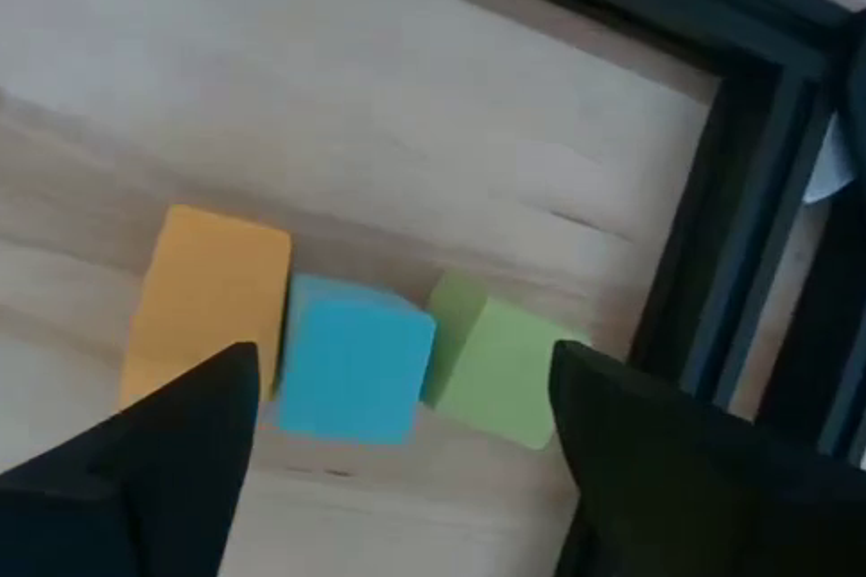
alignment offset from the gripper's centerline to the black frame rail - right: 9.3 centimetres, up: 0.8 centimetres
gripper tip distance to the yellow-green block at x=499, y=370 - 2.8 centimetres
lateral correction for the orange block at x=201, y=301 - left
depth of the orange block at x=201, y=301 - 12.1 centimetres
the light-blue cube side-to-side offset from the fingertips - left: 1.1 centimetres
